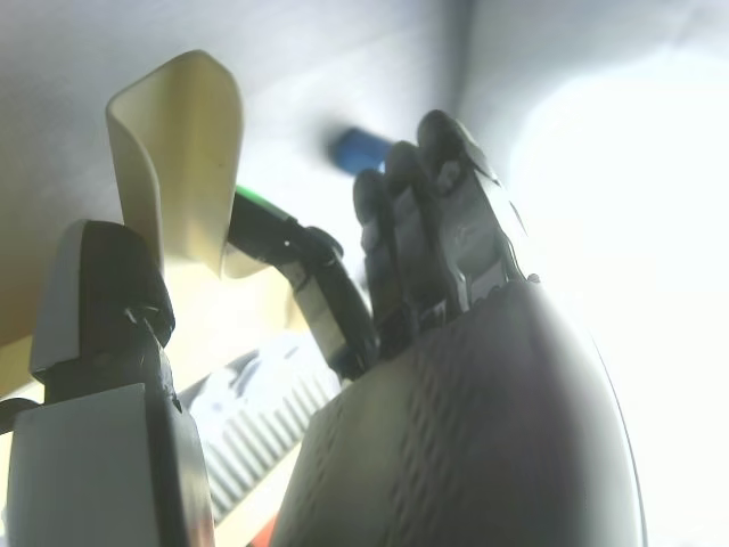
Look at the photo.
In this picture, how far from the camera is the spot at <554, 189>? 30.3 cm
What's the additional depth of the spot at <669, 125> compared with the spot at <95, 112>? 8.9 cm
Please report the distance between the lens and the spot at <670, 196>. 24.5 cm
How far do you reckon the spot at <268, 147> is from the spot at <689, 207>? 26.3 cm
Tell me if the spot at <693, 349> is nearer to the camera than 60 cm. yes
depth of the spot at <268, 147> 19.0 cm
Camera-to-spot at <689, 207> range? 24.2 cm
